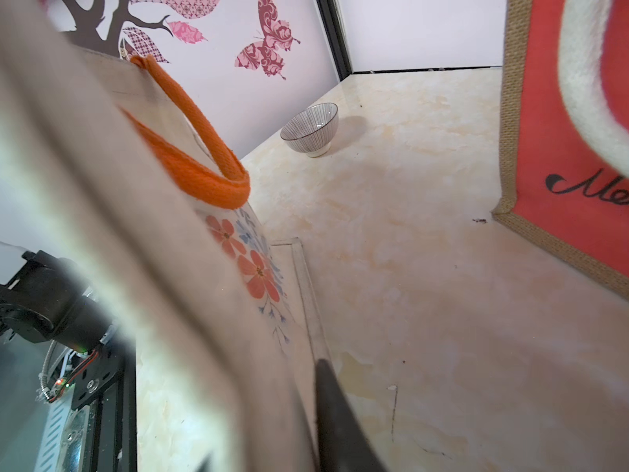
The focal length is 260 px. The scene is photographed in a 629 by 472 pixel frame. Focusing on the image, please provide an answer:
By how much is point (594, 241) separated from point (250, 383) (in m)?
0.278

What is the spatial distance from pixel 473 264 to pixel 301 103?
25.73 inches

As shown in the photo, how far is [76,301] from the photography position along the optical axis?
0.335 metres

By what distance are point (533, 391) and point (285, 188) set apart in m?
0.395

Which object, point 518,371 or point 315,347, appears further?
point 315,347

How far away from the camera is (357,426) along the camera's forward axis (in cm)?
7.1

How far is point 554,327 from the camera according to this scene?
8.36 inches

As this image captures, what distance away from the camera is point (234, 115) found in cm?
66.9

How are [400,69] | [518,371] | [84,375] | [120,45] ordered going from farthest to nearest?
[400,69] > [120,45] > [84,375] > [518,371]

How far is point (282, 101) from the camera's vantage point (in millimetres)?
726

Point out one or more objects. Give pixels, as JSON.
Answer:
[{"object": "striped bowl", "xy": [311, 127]}, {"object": "cloth", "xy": [176, 253]}]

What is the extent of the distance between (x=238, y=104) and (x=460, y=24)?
0.496 m

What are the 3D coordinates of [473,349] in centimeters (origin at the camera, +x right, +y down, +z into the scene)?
(12.2, 8.2, 22.1)

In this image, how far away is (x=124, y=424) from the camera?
290mm

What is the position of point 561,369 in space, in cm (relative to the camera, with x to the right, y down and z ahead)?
(16.4, 8.3, 19.6)

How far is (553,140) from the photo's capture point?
208 mm

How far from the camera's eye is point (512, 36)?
7.25 inches

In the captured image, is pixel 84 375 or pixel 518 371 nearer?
pixel 518 371
